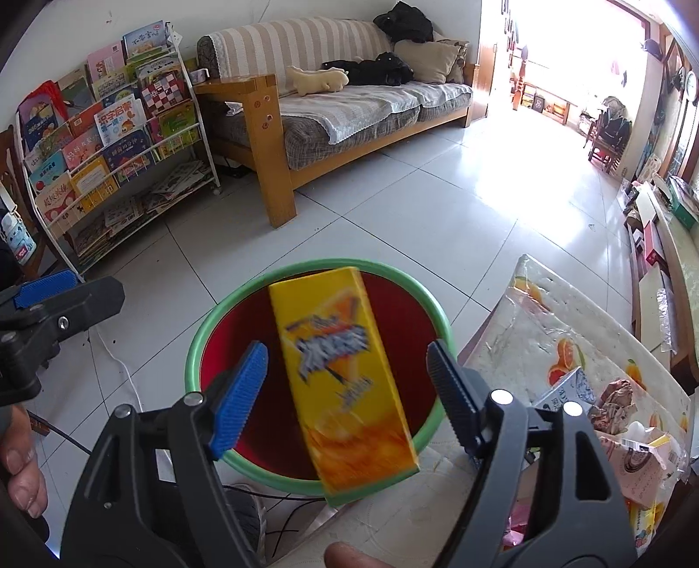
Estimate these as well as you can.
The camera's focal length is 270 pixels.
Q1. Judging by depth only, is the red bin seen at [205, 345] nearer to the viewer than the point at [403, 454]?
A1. No.

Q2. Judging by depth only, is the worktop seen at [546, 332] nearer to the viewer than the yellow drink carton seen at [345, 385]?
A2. No.

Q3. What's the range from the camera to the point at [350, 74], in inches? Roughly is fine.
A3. The depth is 49 in.

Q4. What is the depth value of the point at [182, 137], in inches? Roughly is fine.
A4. Around 37 in.

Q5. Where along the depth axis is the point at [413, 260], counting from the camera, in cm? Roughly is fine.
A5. It's 92 cm away.

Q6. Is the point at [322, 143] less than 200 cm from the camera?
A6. Yes.

